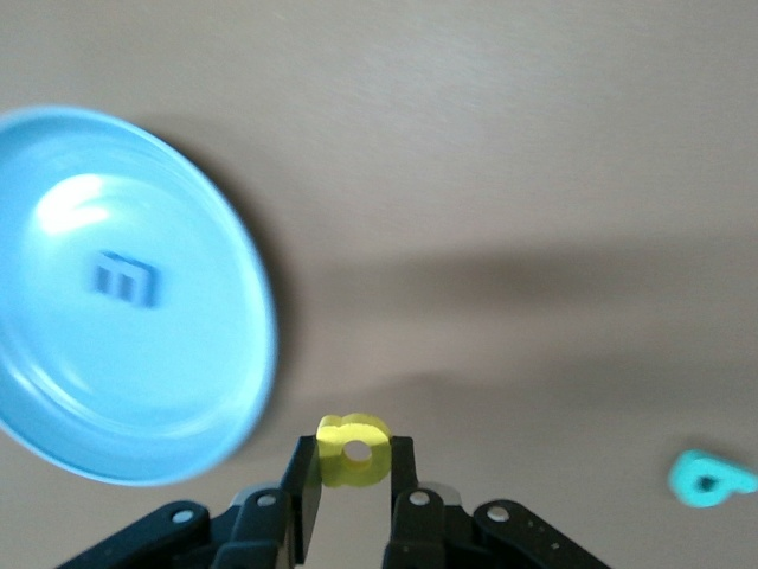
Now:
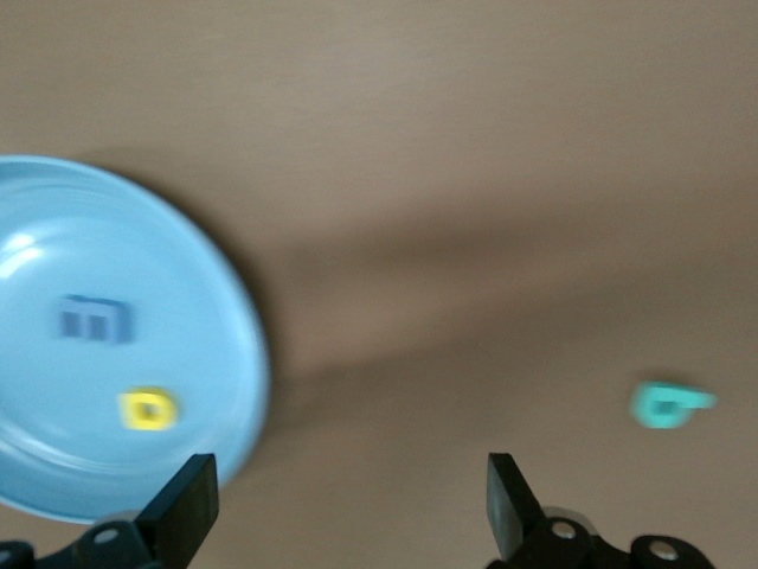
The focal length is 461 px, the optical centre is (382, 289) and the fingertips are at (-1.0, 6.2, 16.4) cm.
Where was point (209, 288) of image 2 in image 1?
[235, 269]
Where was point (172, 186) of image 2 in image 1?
[219, 163]
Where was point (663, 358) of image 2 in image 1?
[713, 427]
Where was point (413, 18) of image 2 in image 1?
[482, 17]
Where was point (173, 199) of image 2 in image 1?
[218, 178]
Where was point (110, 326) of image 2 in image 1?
[138, 289]
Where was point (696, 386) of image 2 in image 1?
[743, 465]
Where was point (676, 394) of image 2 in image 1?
[721, 470]
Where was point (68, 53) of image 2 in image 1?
[143, 15]
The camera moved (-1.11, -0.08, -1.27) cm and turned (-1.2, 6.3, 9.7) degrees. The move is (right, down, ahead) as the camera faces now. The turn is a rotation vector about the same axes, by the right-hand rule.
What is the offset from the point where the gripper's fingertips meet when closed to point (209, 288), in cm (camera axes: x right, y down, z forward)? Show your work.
Same point in image 1: (235, 269)
Lens distortion: small
Corrected for the turn = (235, 269) rotated by (1.2, -6.3, -9.7) degrees = (175, 289)
Shift in x = 175 - 209 = -34 px
Pixels from centre = 175 - 382 = -207 px
Depth = (focal length * move right - pixels from centre * move ahead) / shift = (461 * (-1.11) - (-207) * (-1.27)) / (-34) = (-511.71 - 262.89) / (-34) = -774.6 / (-34) = 22.8 cm
Right of the camera = (x - centre x) * depth / focal length = (209 - 382) * 22.8 / 461 = -8.6 cm
Down from the camera = (y - centre y) * depth / focal length = (288 - 289) * 22.8 / 461 = 0.0 cm
From the fingertips = (right, down, depth) - fingertips = (-8.6, 0.0, 22.8) - (-1.0, 6.2, 16.4) = (-7.6, -6.2, 6.4) cm
Would the fingertips close on that exact spot? no
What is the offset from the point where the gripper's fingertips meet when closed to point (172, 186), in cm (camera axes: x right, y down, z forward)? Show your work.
Same point in image 1: (219, 163)
Lens distortion: small
Corrected for the turn = (219, 163) rotated by (1.2, -6.3, -9.7) degrees = (137, 181)
Shift in x = 137 - 172 = -35 px
Pixels from centre = 137 - 382 = -245 px
Depth = (focal length * move right - pixels from centre * move ahead) / shift = (461 * (-1.11) - (-245) * (-1.27)) / (-35) = (-511.71 - 311.15) / (-35) = -822.86 / (-35) = 23.5 cm
Right of the camera = (x - centre x) * depth / focal length = (172 - 382) * 23.5 / 461 = -10.7 cm
Down from the camera = (y - centre y) * depth / focal length = (186 - 289) * 23.5 / 461 = -5.3 cm
From the fingertips = (right, down, depth) - fingertips = (-10.7, -5.3, 23.5) - (-1.0, 6.2, 16.4) = (-9.7, -11.5, 7.1) cm
Would the fingertips close on that exact spot? no
